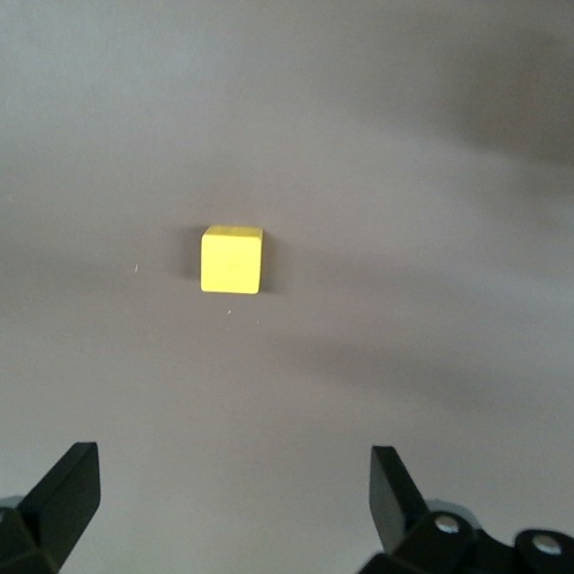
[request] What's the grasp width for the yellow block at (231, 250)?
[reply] 0.049 m
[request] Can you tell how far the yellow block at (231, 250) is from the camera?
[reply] 0.383 m
